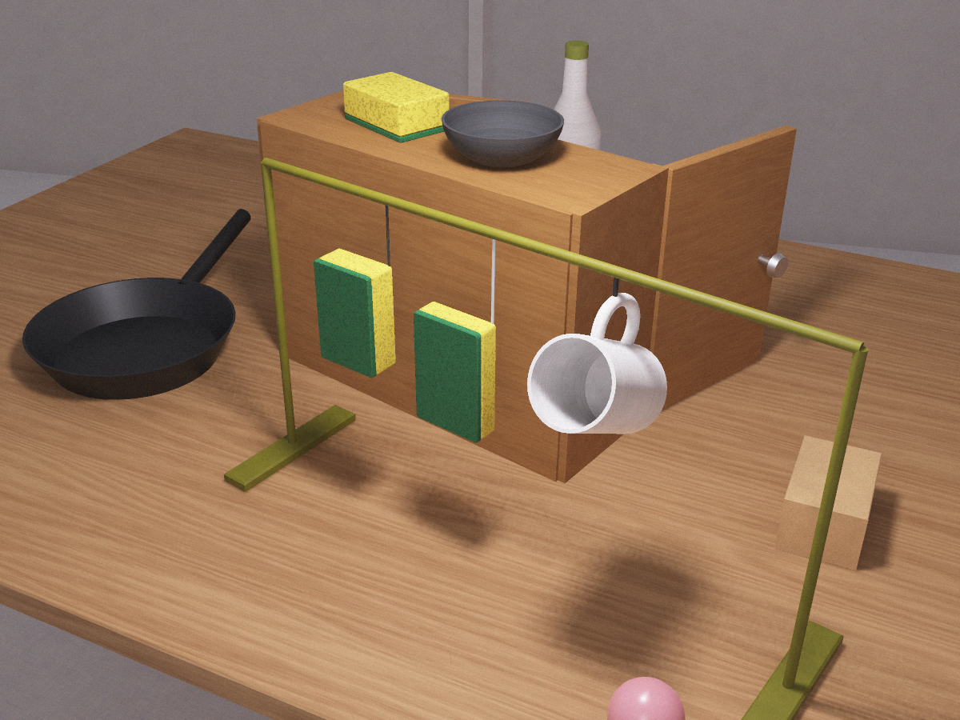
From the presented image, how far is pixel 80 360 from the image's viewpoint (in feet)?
4.19

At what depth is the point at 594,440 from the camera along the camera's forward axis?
1.11m

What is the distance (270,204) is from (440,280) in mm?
186

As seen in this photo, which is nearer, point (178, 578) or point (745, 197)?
point (178, 578)

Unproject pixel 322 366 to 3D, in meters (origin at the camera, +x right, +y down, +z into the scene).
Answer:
(-0.182, 0.007, 1.257)

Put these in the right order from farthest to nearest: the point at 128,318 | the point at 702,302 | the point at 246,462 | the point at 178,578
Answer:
the point at 128,318 > the point at 246,462 > the point at 178,578 > the point at 702,302

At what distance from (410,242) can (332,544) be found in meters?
0.30

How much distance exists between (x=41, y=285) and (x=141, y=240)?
0.571 feet

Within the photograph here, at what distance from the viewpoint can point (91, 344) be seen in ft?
4.30

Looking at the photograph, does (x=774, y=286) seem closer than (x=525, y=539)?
No

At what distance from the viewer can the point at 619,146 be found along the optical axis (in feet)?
11.08

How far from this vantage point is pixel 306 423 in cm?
115.4

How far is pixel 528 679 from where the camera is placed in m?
0.87

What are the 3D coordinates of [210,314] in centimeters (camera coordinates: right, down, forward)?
(-33.4, -5.7, 134.5)

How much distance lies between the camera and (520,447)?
110.2 centimetres

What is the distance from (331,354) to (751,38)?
2.52 meters

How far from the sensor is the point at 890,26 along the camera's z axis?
9.990 ft
